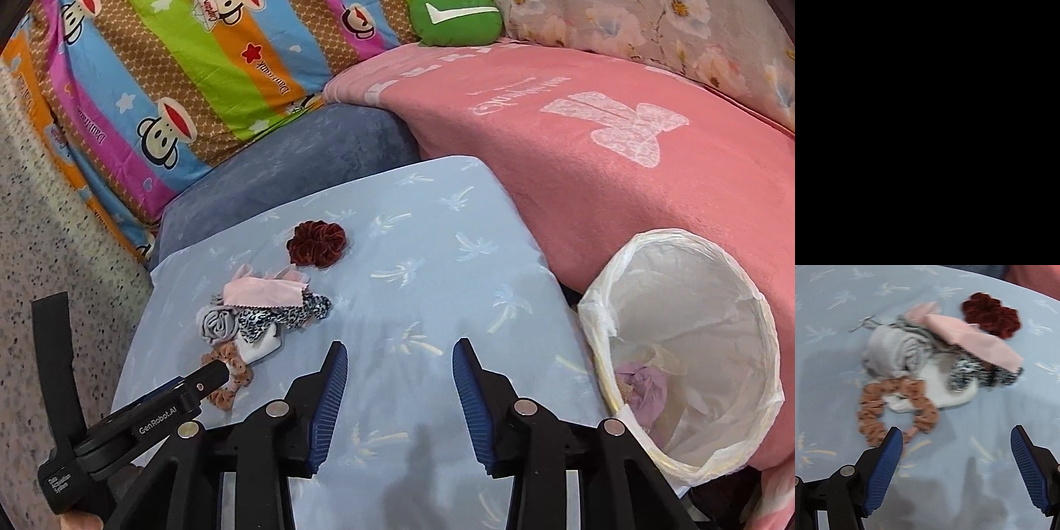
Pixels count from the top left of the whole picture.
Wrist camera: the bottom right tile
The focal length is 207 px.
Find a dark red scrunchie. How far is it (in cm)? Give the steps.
Location: (991, 314)
Opposite edges: (964, 301), (1019, 329)
Size in pixels = √((1019 − 964)² + (329 − 301)²) = 62 px
Physical size ≈ 8.8 cm
Depth = focal length × physical size / size in pixels = 207 × 8.8 / 62 = 29.4 cm
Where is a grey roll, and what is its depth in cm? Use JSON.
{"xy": [896, 354], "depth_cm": 16.7}
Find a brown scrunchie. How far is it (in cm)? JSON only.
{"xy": [892, 406], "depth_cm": 18.8}
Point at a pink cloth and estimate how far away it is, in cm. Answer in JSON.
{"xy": [973, 339], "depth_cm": 18.7}
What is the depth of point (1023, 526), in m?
0.154
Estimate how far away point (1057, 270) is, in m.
0.473
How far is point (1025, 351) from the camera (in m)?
0.285
